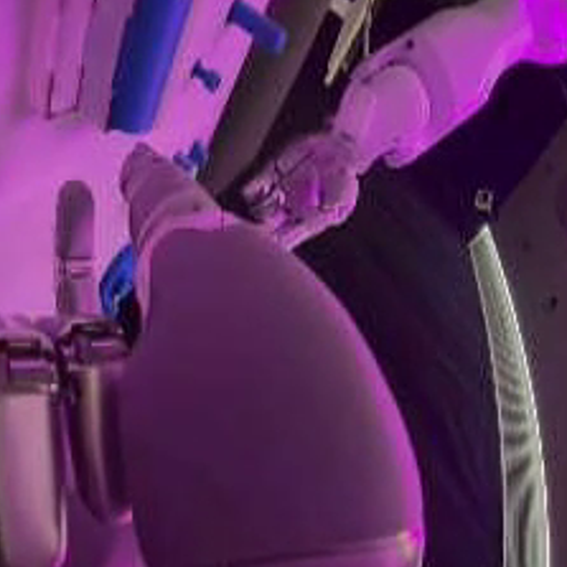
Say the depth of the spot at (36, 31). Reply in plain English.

Maybe 9.2 cm.

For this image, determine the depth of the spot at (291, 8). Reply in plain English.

40.6 cm.

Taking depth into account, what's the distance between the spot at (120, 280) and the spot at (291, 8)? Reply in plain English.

roughly 35.0 cm

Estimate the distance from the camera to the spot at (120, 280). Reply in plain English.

32.4 cm, roughly.

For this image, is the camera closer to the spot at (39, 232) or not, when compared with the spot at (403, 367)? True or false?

True.

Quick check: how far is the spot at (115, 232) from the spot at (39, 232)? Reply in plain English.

Estimated: 11.6 cm.

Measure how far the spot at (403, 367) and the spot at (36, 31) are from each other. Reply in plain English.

They're about 153.8 cm apart.

